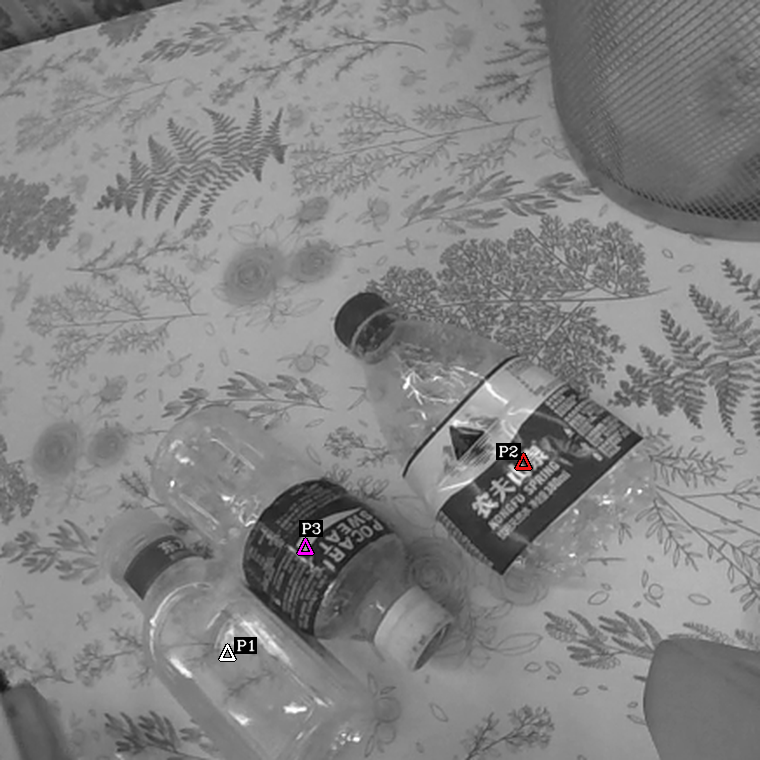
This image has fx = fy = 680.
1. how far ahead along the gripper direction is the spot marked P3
Roughly 6.8 in.
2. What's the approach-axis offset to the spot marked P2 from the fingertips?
Roughly 7.5 in.
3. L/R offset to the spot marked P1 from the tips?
Left 1.3 in.
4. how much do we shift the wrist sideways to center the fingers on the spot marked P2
Right 3.8 in.
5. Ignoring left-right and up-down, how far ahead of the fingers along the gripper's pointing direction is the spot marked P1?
Roughly 6.2 in.
